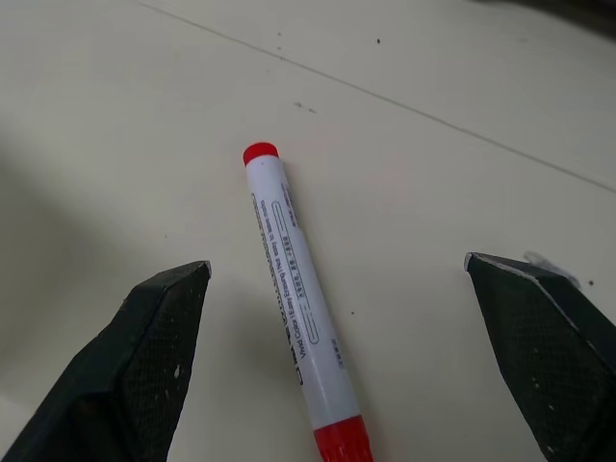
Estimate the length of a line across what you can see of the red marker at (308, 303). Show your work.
Physical size ≈ 1.4 cm
Opposite edges: (281, 312), (324, 299)
Size in the image = √((324 - 281)² + (312 - 299)²) = 45 px
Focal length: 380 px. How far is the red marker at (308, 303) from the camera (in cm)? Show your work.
Depth = focal length × physical size / size in the image = 380 × 1.4 / 45 = 11.8 cm
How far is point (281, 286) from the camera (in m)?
0.12
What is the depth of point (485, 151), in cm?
16.4
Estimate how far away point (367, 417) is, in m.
0.11
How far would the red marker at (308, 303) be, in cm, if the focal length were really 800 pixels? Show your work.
Depth = focal length × physical size / size in the image = 800 × 1.4 / 45 = 24.9 cm
